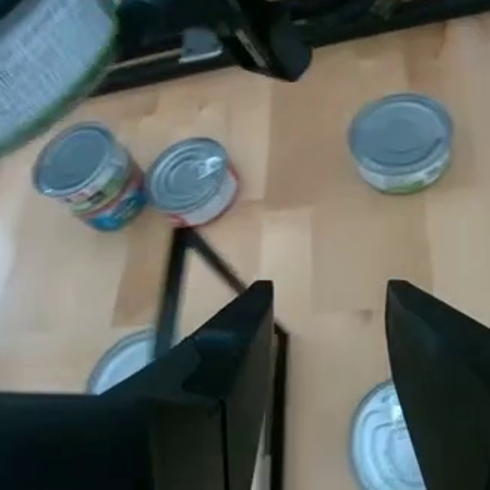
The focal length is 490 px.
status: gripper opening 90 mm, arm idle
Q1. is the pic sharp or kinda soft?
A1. It's kinda soft and blurry, with fine details like label text hard to read.

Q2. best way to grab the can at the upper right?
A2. Grip around its sides, from above

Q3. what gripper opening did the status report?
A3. It reported a gripper opening of 90 mm.

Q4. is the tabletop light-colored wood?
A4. Yes, it looks like a light wood surface.

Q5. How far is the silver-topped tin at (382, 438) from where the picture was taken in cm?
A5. 29.7 centimeters

